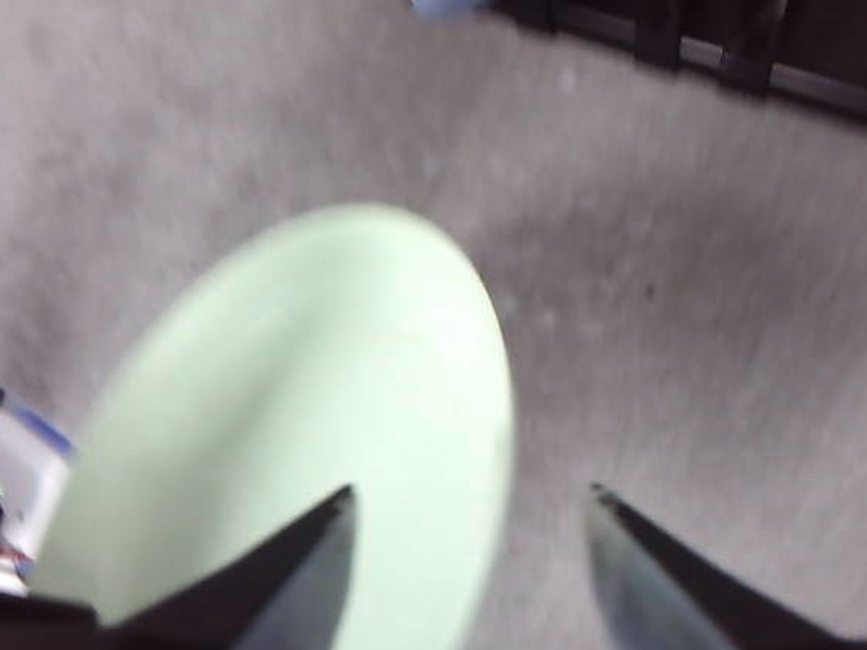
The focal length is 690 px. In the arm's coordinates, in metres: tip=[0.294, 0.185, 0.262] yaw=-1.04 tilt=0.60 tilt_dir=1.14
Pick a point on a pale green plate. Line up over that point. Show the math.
Pale green plate: at (334, 358)
Where the gripper would land: (657, 480)
Error right in the image ≈ -0.110 m
Error up in the image ≈ 0.050 m
Image right, in the arm's axes = (cos(yaw), sin(yaw)) = (cos(-1.04), sin(-1.04)) = (0.506, -0.862)
Image up, in the arm's axes = (-sin(yaw), cos(yaw)) = (0.862, 0.506)
Move = error right × image right + error up × image up = -0.110 × (0.506, -0.862) + 0.050 × (0.862, 0.506) = (-0.013, 0.120) m
New position = tip + move = (0.294, 0.185) + (-0.013, 0.120) = (0.281, 0.305) m
Length of the move = √((-0.013)² + 0.120²) = 0.121 m
Lined up before moving (within 0.02 m)? 0.121 ≥ 0.02, so no
